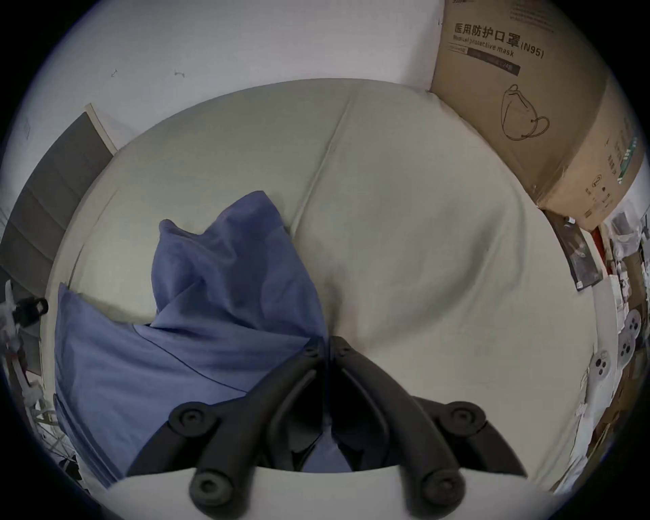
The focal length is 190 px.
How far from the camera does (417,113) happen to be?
29.4 centimetres

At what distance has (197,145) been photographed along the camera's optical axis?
260 millimetres

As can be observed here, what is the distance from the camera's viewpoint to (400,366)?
0.362 feet

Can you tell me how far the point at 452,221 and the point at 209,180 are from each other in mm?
285

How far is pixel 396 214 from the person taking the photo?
0.547ft

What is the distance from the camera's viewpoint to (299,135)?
0.778 ft

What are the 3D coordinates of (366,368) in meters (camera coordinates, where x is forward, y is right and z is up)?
(0.073, 0.018, -0.046)

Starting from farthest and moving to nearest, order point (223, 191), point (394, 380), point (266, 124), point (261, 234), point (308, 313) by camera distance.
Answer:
point (266, 124) → point (223, 191) → point (261, 234) → point (308, 313) → point (394, 380)

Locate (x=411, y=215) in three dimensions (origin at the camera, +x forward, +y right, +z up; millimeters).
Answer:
(166, 81, 42)

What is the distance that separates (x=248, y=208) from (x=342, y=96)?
37.9cm

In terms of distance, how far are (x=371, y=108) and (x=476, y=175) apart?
23.1cm

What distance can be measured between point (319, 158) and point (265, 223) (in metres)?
0.111

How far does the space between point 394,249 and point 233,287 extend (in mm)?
129

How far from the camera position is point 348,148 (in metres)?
0.217

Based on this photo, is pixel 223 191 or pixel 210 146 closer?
pixel 223 191

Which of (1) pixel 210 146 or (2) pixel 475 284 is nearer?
(2) pixel 475 284

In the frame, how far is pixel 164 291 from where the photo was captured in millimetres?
129

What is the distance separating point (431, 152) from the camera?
8.67 inches

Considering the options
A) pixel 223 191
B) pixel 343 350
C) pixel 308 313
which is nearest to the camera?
pixel 343 350

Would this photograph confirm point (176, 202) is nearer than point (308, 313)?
No

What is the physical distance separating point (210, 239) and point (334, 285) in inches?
4.48

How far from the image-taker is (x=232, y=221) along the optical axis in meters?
0.155

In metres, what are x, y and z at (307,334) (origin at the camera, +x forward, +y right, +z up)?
(0.121, -0.011, -0.049)
